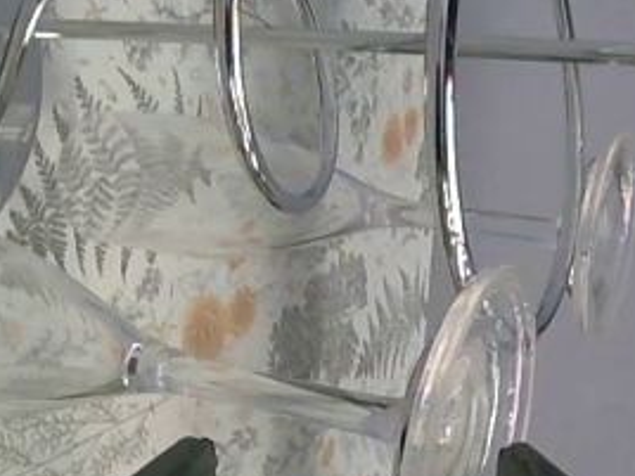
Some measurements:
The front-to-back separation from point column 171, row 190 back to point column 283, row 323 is 12.4 centimeters.
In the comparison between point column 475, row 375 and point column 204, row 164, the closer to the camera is point column 475, row 375.
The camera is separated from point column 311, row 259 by 64.3 centimeters.
